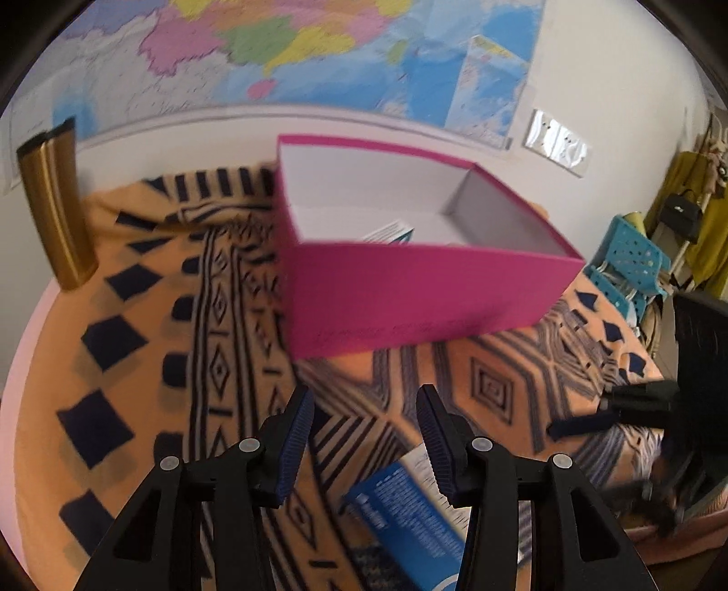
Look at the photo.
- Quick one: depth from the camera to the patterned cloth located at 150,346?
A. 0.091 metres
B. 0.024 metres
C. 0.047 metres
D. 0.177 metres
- D
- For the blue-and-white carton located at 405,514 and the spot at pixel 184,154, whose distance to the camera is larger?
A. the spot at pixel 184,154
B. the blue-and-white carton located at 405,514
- A
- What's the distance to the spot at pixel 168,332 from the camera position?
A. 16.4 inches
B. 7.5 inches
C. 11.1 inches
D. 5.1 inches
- B
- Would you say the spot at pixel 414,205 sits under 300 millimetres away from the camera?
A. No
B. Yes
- A
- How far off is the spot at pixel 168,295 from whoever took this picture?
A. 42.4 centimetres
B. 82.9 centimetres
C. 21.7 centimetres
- C
